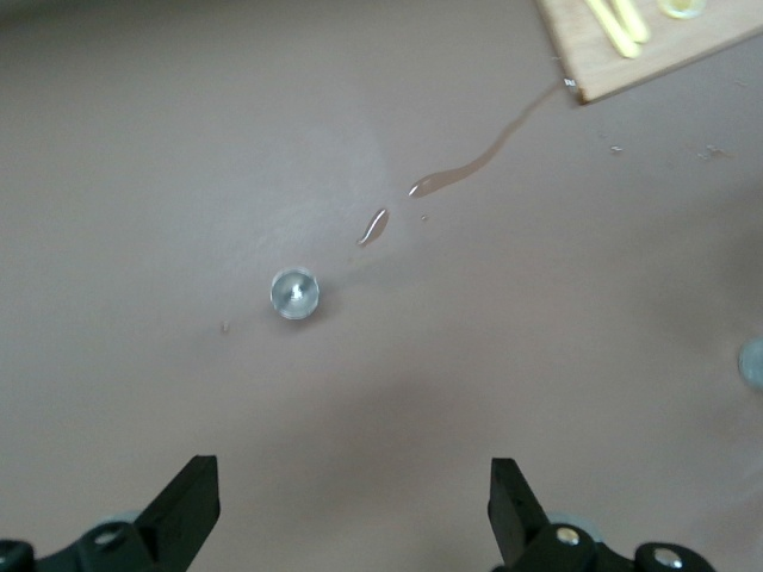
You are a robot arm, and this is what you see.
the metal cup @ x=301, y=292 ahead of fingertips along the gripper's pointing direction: 35.1 cm
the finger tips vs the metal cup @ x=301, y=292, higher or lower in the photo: Lower
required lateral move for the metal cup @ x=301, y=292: Left
